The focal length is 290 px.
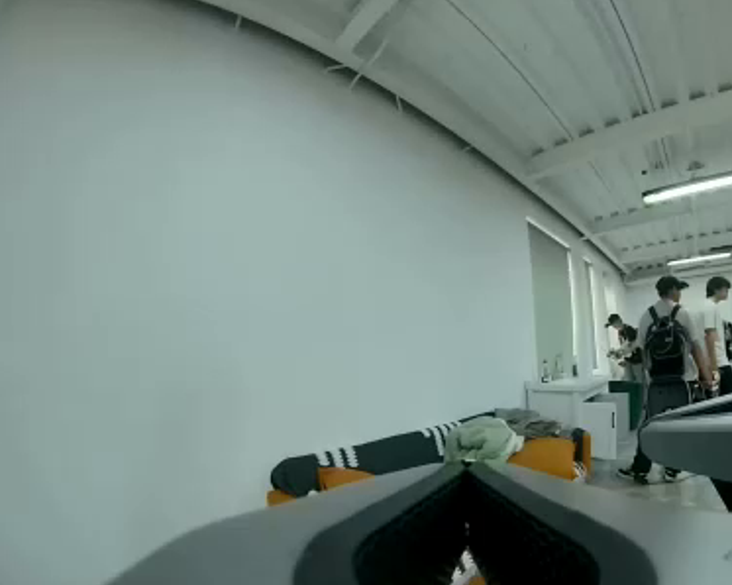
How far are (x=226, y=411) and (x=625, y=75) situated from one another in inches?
110.12

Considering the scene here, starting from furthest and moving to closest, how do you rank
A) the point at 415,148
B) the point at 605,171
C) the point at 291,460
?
the point at 605,171
the point at 415,148
the point at 291,460

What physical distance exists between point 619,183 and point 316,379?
3.331m

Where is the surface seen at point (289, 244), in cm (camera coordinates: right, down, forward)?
(-33.5, -20.8, 134.8)

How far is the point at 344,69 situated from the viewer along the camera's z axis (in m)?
1.638

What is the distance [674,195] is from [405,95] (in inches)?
97.80

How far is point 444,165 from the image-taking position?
6.493ft

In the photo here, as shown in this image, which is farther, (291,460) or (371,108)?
(371,108)

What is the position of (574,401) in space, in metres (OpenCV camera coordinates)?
(1.488, 0.810, 1.713)

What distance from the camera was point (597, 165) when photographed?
6.985 ft

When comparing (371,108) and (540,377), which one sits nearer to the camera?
(371,108)

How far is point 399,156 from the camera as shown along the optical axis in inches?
69.51

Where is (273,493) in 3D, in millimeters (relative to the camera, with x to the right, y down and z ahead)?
(-413, 770, 1070)

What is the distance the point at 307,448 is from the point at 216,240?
35.67 inches

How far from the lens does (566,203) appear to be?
2.736m

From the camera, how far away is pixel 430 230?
1.810 metres

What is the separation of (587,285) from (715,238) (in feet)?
7.465

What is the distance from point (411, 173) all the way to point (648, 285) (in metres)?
4.484

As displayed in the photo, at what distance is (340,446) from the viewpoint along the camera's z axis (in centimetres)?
127.9

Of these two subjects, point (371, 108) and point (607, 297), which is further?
point (607, 297)

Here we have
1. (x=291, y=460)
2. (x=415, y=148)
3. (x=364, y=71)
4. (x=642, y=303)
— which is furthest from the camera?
(x=642, y=303)

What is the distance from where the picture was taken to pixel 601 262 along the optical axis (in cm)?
358.2

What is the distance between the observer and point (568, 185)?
254.5cm
